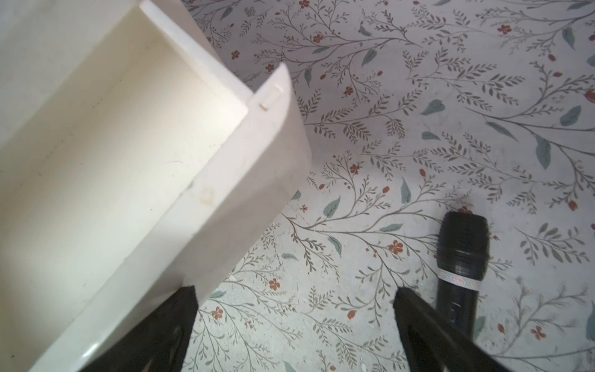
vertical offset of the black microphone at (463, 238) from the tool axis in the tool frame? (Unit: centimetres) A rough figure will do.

down by 6 centimetres

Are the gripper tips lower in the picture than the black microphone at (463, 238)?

yes

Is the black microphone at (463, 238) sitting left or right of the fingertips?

right

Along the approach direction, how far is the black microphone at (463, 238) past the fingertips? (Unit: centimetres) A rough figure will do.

11 centimetres

